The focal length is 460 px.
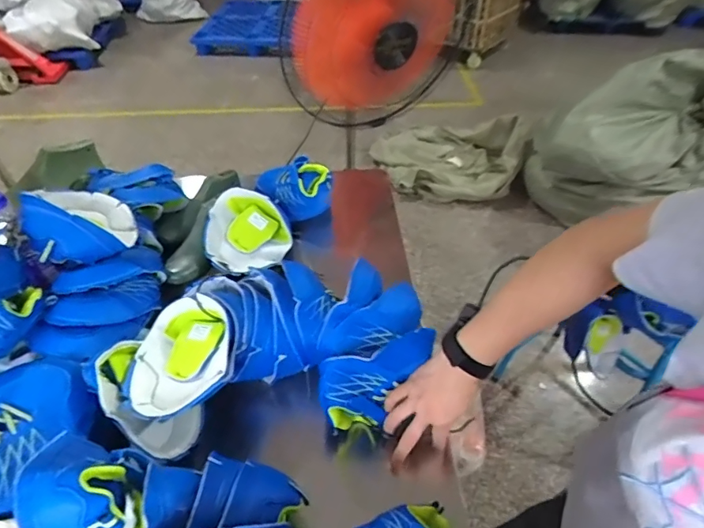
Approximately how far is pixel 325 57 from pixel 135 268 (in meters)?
0.71

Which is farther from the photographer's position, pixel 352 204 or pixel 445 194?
pixel 445 194

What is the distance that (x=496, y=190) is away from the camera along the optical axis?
7.141 ft

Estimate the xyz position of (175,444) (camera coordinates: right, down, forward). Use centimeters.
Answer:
(-23.8, 24.2, 62.0)

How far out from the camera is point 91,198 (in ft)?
2.67

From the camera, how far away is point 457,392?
1.917ft

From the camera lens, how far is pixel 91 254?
705 millimetres

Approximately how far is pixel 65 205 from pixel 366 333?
0.57m

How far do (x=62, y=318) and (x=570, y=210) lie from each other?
73.55 inches

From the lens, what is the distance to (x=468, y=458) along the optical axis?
1291mm

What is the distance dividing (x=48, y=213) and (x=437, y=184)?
186.5cm

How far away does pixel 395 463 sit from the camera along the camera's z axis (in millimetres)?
589

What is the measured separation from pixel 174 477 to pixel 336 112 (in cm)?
95.5

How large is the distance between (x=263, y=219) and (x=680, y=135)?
1.65 meters

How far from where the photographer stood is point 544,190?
2.03m

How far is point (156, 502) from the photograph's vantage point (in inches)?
17.66

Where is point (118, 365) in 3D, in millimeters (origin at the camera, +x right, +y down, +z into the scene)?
(-311, 135, 615)

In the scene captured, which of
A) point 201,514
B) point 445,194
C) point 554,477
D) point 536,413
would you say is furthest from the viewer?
point 445,194

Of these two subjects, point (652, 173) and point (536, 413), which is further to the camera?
point (652, 173)

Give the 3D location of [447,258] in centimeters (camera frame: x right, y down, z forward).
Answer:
(41.2, -2.6, 198.8)

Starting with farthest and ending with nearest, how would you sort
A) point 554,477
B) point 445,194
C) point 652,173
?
point 445,194 → point 652,173 → point 554,477

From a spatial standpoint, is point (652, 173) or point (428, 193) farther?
point (428, 193)

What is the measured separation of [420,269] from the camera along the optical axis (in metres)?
1.93
